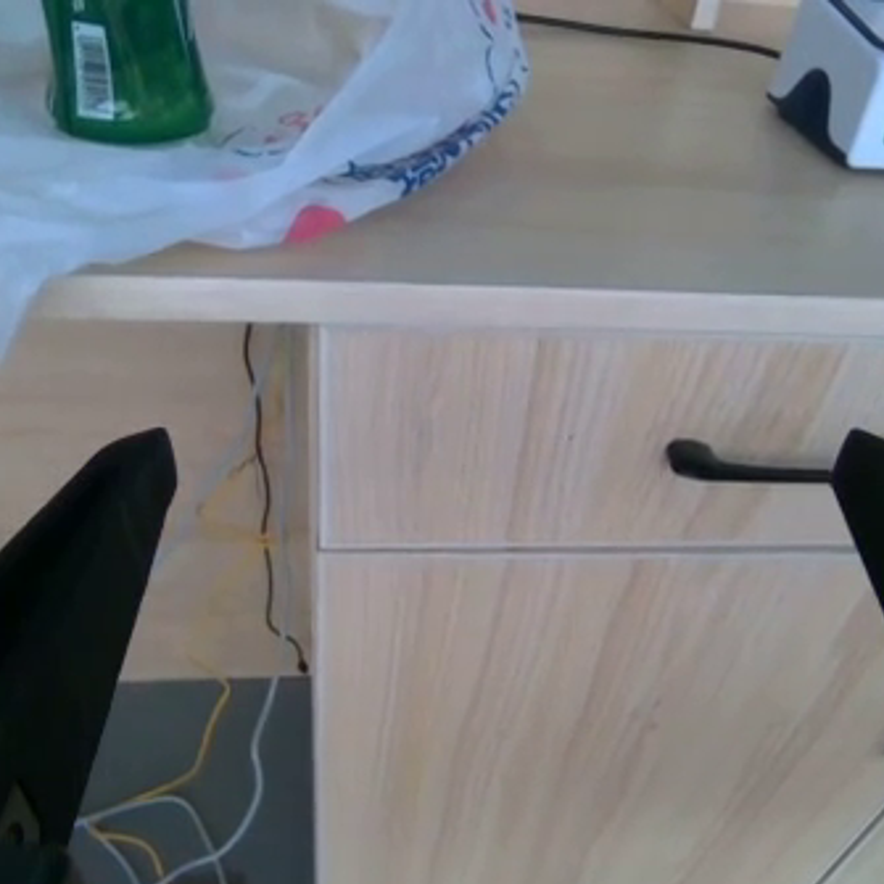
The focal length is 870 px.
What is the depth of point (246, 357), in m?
0.845
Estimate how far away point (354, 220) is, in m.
0.352
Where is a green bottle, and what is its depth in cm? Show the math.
Position in the image: (127, 83)
Edge pixels: (54, 72), (201, 72)
Size in the image = 201 - 54 = 147 px
Actual size: about 5.7 cm
Depth = focal length * actual size / size in the image = 870 * 5.7 / 147 = 33.7 cm
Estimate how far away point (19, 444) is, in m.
0.903
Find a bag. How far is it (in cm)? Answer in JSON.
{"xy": [362, 88], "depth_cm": 32.5}
